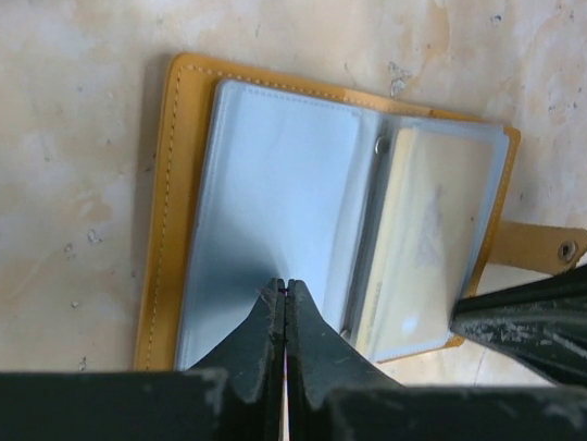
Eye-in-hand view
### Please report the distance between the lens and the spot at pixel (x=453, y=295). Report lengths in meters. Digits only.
0.203

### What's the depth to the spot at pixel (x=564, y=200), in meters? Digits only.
0.253

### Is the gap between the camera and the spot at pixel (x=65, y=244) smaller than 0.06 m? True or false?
false

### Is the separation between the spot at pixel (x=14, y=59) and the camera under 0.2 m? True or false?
true

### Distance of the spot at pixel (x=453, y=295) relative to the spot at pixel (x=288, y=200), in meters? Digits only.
0.097

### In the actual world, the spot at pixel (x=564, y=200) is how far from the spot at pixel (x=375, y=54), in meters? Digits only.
0.156

